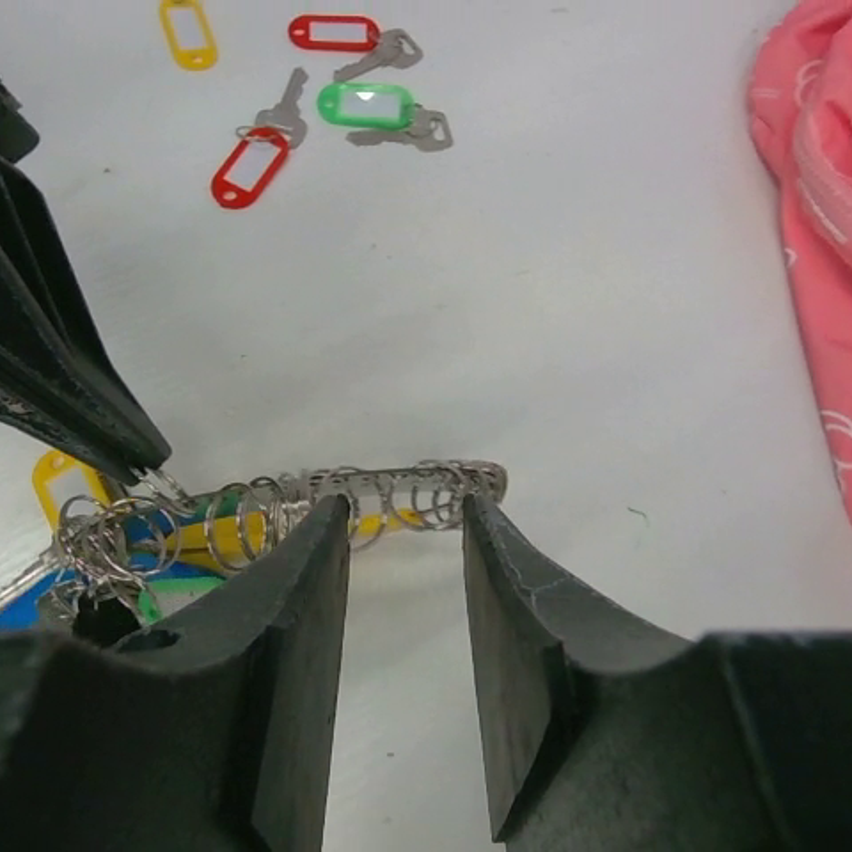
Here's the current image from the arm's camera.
Operator: If I put my fingers on the right side of the green-tagged key at 354,105, from the camera's view, are they between the green-tagged key at 354,105 and the yellow tag at 205,54?
Robot: No.
Operator: Which has fewer pixel columns between it and the image's left edge: the green-tagged key at 354,105 or the yellow tag at 205,54?
Robot: The yellow tag.
Operator: Which side of the red-tagged key at 260,155 do I nudge, right or left, so it ends up farther from the middle of the image?
Robot: Right.
